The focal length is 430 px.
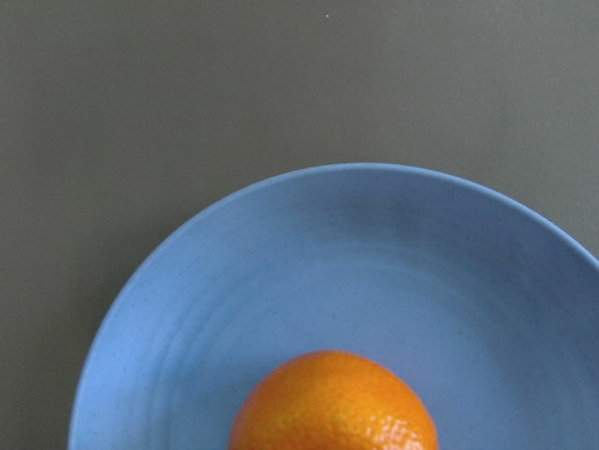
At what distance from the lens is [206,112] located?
0.681ft

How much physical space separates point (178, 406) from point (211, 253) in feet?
0.225

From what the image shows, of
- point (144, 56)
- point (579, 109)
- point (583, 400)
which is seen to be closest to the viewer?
point (583, 400)

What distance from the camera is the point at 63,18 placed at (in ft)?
0.728

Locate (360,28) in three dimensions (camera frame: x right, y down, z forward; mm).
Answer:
(28, -91, 201)

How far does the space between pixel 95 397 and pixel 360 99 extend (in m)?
0.169

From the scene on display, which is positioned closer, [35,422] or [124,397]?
[124,397]

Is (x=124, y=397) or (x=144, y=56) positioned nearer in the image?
(x=124, y=397)

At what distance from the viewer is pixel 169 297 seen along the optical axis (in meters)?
0.182

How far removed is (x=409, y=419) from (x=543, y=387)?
70 millimetres

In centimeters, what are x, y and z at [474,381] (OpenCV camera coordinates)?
(7.2, 6.5, 17.9)

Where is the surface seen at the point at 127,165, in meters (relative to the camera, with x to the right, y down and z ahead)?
(-0.084, -0.028, 0.210)

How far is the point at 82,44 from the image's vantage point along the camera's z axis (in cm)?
21.9

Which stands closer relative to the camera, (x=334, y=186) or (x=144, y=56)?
(x=334, y=186)

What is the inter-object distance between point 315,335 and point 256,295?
31 millimetres

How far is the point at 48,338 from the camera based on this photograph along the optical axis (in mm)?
207

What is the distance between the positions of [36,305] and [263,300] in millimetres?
114

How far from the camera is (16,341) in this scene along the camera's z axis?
8.24 inches

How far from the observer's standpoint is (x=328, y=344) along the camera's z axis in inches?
7.40

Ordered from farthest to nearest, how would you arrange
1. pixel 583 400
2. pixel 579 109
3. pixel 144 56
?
pixel 144 56, pixel 579 109, pixel 583 400

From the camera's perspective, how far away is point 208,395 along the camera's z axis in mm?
189

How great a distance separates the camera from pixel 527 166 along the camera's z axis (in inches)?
7.35

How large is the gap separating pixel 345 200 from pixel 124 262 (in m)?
0.110
